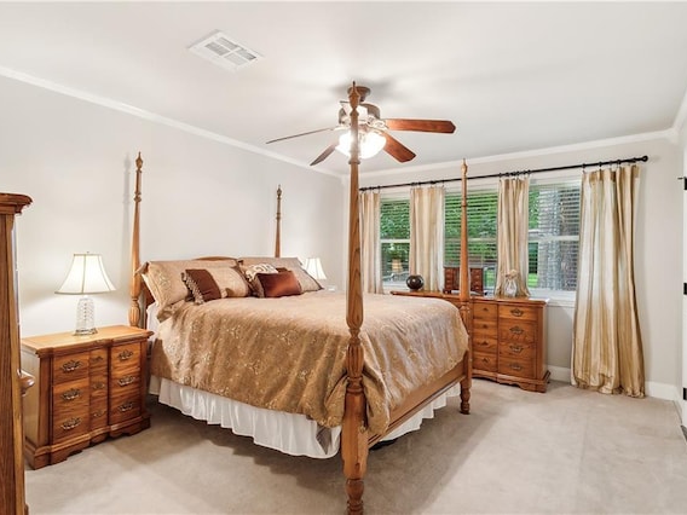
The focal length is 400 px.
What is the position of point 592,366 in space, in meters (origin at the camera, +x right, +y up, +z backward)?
(2.45, -1.08, -4.01)

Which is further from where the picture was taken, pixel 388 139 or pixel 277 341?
pixel 388 139

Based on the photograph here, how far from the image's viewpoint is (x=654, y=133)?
3.86 metres

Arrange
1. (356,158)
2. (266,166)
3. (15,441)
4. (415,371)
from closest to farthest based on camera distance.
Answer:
(15,441)
(356,158)
(415,371)
(266,166)

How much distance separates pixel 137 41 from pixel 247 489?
2601 millimetres

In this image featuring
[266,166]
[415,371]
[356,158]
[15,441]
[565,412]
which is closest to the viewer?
[15,441]

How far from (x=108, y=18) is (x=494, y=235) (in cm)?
424

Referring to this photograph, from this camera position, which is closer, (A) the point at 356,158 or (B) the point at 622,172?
(A) the point at 356,158

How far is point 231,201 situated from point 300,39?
2.30m

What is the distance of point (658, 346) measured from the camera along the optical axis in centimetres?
386

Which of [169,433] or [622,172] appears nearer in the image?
[169,433]

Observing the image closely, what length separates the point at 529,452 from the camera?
2674 millimetres

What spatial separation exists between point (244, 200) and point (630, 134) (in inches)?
154

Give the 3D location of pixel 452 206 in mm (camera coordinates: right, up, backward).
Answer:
(1393, 656, -5149)

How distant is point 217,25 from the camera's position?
6.95 feet

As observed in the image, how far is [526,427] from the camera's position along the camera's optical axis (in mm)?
3090

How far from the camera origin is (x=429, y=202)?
5.19 m

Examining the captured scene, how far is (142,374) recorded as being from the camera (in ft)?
9.50

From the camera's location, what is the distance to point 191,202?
3838mm

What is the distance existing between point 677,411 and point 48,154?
17.6 ft

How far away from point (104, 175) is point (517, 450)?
12.1 feet

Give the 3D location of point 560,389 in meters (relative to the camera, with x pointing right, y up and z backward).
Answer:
(2.15, -1.31, -4.02)

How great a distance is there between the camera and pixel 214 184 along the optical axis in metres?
4.05
